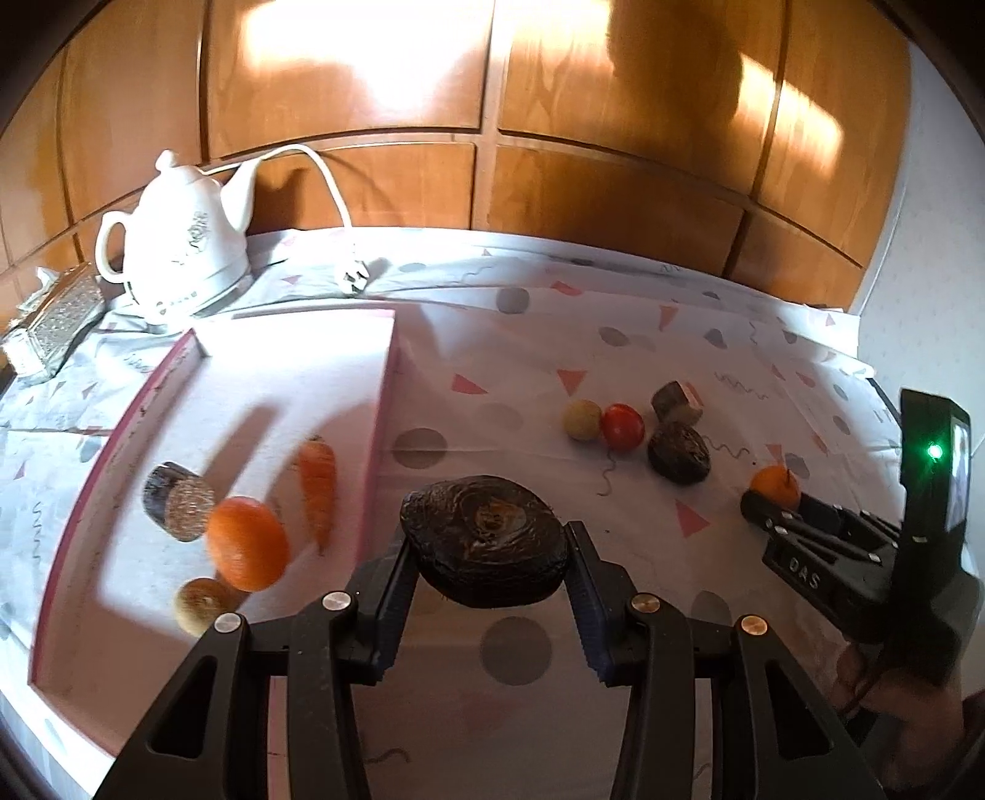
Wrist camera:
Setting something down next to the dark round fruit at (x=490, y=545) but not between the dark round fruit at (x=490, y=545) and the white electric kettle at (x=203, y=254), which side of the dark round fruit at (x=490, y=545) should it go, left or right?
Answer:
right
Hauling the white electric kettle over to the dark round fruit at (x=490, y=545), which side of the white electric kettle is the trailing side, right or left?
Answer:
left
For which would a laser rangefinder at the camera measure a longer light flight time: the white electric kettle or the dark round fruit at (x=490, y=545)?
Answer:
the white electric kettle
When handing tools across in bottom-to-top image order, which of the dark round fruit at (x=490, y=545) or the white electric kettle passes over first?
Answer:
the dark round fruit
